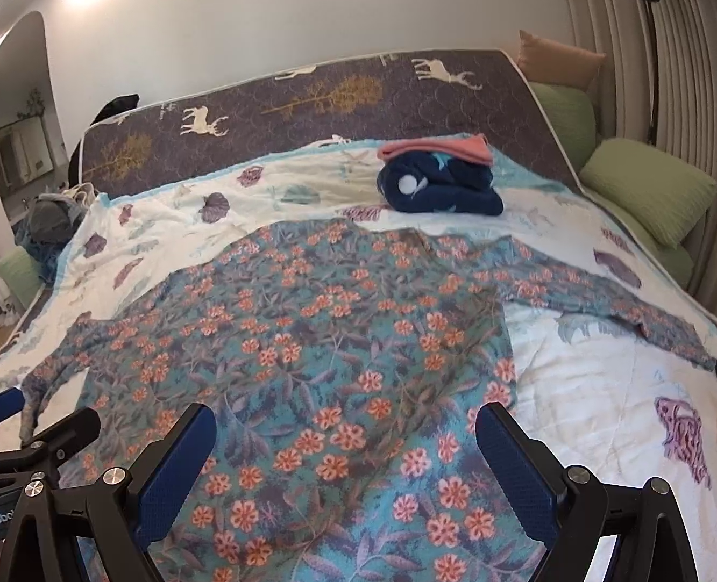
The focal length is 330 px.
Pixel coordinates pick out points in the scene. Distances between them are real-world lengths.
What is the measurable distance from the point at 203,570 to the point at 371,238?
399 mm

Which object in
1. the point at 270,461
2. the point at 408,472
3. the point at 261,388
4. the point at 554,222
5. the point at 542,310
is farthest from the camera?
the point at 554,222

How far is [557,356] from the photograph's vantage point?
0.240 metres

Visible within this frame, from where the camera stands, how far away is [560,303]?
289 millimetres

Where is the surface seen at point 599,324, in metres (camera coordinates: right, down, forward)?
(0.247, 0.029, 0.274)

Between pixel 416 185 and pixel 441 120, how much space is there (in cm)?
66.6

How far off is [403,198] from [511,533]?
0.473m

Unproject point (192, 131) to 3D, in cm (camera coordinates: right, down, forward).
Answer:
(-66.2, -66.1, 112.0)

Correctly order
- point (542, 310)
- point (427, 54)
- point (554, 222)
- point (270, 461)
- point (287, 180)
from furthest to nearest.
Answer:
point (427, 54) > point (287, 180) > point (554, 222) > point (542, 310) > point (270, 461)

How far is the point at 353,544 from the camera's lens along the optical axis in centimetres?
13.1

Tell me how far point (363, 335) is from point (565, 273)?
0.270 m

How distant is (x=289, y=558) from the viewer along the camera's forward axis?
0.420 feet

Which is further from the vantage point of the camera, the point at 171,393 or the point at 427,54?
the point at 427,54

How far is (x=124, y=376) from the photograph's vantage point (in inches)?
11.03

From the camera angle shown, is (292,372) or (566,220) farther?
(566,220)

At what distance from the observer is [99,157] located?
1079mm

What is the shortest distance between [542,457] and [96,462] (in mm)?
313

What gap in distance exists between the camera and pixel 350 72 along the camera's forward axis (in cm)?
110.7

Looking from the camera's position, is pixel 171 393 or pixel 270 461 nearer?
pixel 270 461

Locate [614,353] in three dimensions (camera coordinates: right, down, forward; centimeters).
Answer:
(24.2, 5.4, 24.0)

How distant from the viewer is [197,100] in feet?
3.770

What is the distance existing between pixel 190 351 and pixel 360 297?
0.182 metres

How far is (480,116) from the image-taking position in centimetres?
97.8
